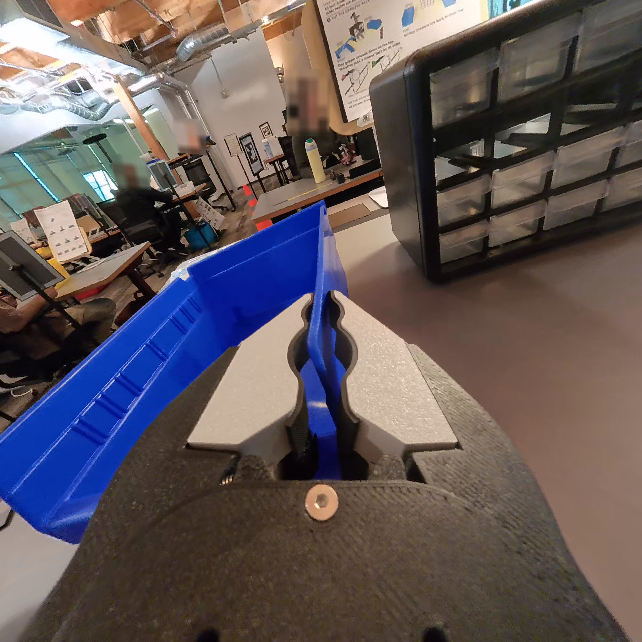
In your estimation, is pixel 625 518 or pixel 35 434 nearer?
pixel 625 518

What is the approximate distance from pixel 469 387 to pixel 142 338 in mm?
303

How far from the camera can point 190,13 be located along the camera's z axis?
4.90m

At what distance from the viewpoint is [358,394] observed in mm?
76

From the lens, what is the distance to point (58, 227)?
88.64 inches

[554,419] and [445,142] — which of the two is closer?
[554,419]

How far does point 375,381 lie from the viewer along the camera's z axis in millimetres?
80

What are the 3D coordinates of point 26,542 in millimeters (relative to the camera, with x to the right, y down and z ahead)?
(-265, 199, 243)

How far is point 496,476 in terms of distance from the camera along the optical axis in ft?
0.19

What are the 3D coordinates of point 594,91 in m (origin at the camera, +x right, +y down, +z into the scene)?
(0.239, -0.201, 0.235)

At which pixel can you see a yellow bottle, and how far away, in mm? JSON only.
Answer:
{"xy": [314, 163], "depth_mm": 1851}

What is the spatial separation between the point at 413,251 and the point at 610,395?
0.763 feet

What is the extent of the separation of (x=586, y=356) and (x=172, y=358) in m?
0.37

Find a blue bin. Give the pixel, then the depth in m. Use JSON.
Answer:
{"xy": [243, 278], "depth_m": 0.375}

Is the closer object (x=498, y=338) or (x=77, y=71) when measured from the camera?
(x=498, y=338)

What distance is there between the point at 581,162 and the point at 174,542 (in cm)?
41.0

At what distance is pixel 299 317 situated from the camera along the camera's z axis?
4.31 inches

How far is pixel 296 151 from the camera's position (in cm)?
207.8

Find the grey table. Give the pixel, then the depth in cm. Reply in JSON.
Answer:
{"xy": [486, 347], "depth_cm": 24.2}

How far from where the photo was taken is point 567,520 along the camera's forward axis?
0.14m

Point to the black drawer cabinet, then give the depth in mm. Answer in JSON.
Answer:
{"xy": [399, 145], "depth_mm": 280}
